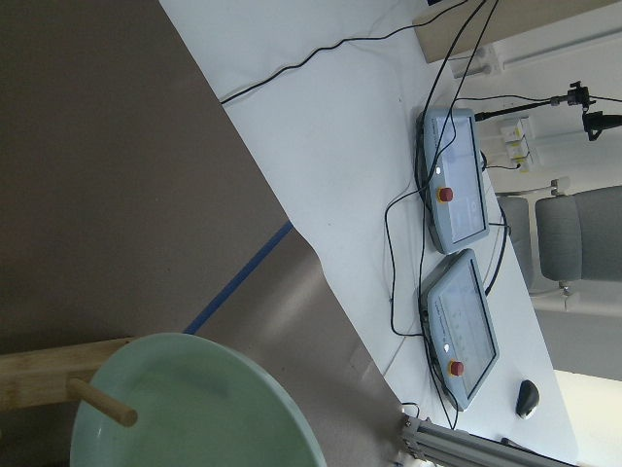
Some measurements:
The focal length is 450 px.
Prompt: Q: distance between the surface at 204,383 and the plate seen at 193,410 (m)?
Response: 0.021m

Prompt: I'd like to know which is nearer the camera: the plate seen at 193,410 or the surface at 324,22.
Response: the plate seen at 193,410

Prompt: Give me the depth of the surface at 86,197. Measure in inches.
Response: 14.5in

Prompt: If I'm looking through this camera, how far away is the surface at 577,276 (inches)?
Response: 83.3in

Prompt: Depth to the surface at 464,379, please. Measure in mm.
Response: 967mm

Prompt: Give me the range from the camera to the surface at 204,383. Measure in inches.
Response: 10.2in

